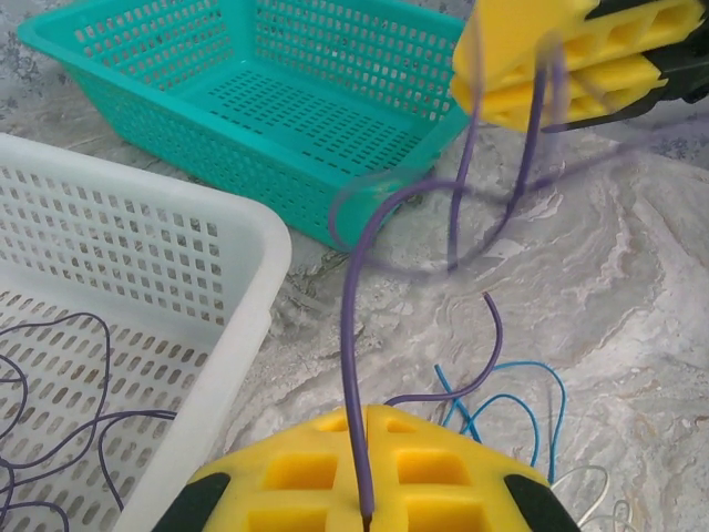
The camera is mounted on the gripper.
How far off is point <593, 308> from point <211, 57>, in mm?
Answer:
about 472 mm
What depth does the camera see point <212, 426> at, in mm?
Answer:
about 157 mm
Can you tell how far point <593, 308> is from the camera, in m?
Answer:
about 0.331 m
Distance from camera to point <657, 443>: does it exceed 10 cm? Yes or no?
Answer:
yes
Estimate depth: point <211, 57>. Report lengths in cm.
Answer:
about 49.4 cm
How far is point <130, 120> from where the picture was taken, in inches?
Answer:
about 14.5 in
